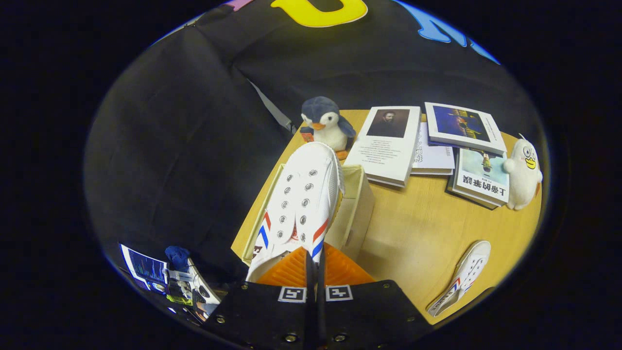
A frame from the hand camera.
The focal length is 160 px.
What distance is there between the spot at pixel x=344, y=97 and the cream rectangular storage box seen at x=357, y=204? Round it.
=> 0.62 m
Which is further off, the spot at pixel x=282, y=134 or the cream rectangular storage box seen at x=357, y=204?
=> the spot at pixel x=282, y=134
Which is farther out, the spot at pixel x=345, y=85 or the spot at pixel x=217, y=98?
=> the spot at pixel x=217, y=98
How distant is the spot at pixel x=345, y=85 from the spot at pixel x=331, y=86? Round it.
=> 0.07 m
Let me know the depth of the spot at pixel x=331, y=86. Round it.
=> 0.60 m
